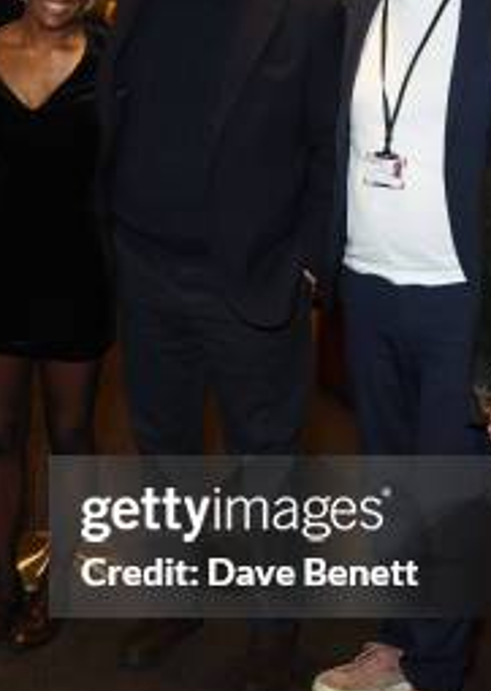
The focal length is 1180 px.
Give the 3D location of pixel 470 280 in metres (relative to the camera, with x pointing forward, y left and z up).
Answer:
(2.37, -0.44, 0.13)

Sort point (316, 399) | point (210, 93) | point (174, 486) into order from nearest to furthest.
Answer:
point (210, 93) < point (174, 486) < point (316, 399)

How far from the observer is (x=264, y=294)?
8.62ft

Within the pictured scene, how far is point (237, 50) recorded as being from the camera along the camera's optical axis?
8.18ft

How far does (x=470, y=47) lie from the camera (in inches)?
91.1

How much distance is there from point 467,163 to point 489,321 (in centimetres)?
31

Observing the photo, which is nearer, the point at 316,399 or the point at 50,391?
the point at 50,391

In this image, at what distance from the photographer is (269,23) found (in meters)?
2.48

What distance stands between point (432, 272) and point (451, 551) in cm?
70

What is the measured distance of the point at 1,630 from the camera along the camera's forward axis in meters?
3.02

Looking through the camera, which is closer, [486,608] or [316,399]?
[486,608]

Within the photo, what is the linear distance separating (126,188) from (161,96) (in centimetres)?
23

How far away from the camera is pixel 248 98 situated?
2494 millimetres

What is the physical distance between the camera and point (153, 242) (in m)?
2.70

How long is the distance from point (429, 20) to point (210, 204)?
598mm

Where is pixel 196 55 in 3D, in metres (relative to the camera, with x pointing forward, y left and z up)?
(2.56, 0.11, 0.64)

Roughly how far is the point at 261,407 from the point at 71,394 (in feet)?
1.57

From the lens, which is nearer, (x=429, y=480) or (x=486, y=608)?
(x=429, y=480)

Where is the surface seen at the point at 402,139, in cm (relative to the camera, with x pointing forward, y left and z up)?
(239, -31, 42)

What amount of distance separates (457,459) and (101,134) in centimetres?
106

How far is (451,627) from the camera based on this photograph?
2634 millimetres

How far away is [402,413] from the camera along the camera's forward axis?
2642 mm

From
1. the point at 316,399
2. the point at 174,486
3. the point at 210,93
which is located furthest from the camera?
the point at 316,399
